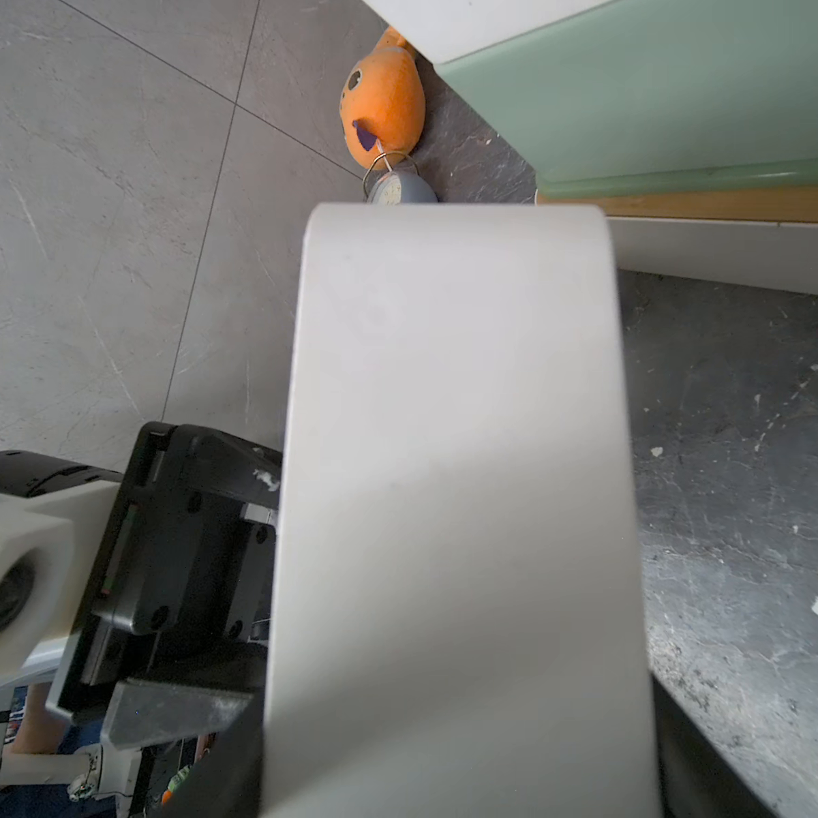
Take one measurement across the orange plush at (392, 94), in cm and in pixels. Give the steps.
Actual size ≈ 9.7 cm
Endpoints: (339, 105), (422, 88)
Size in pixels = √((422 - 339)² + (105 - 88)²) = 85 px
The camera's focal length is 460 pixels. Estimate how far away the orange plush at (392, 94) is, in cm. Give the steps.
Distance = focal length × actual size / size in pixels = 460 × 9.7 / 85 = 52.5 cm
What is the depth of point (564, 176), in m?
0.258
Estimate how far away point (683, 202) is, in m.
0.217
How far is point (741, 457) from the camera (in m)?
0.268
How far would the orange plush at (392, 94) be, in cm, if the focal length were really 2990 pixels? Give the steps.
Distance = focal length × actual size / size in pixels = 2990 × 9.7 / 85 = 341.2 cm
